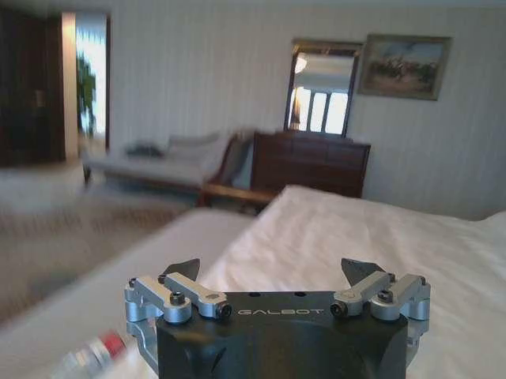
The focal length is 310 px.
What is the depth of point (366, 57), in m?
3.26
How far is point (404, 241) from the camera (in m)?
1.09
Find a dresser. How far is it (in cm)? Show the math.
Pixel: (326, 162)
Endpoints: (253, 159), (366, 167)
Size in pixels = √((366 - 253)² + (167 - 159)²) = 113 px
True size ≈ 113.2 cm
Distance from the camera = focal length × true size / size in pixels = 310 × 113.2 / 113 = 310.5 cm
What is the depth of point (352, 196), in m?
3.13
